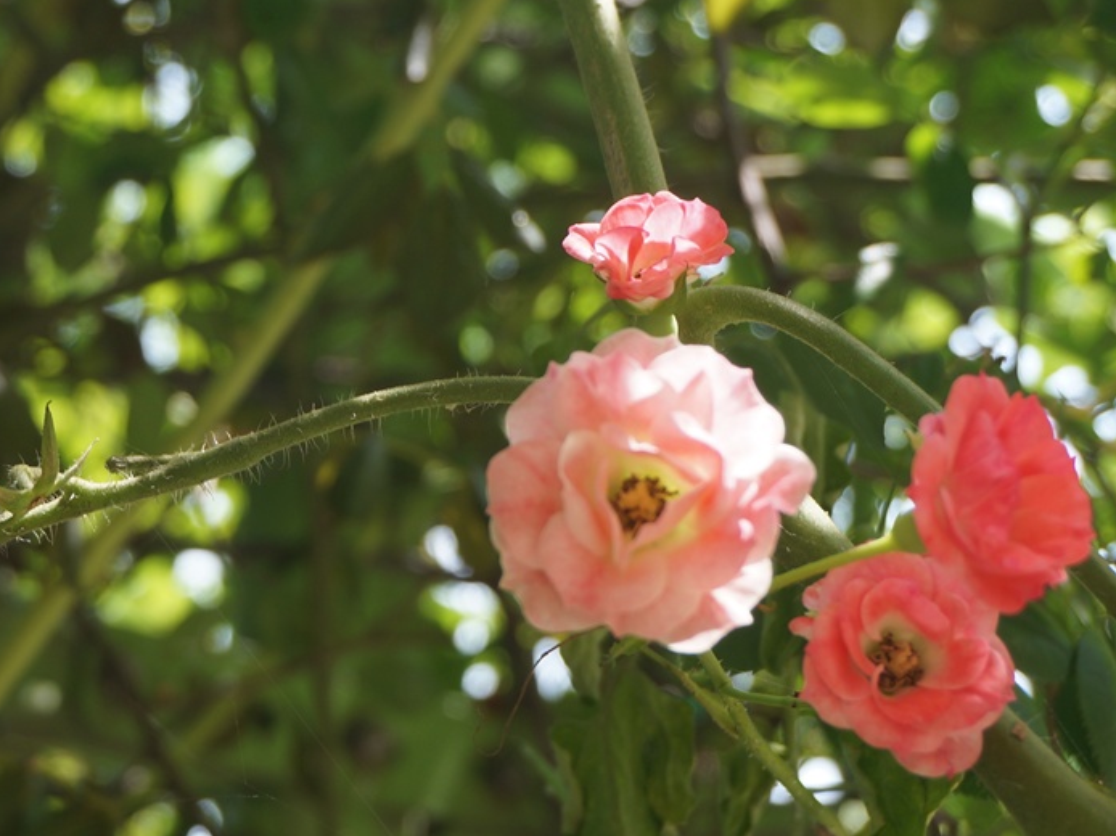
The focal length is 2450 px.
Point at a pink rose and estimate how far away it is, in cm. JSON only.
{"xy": [642, 492], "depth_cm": 30.0}
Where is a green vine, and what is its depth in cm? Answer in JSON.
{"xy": [156, 479], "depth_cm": 32.7}
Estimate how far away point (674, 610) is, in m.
0.29
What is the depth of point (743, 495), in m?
0.29
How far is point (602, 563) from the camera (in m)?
0.29
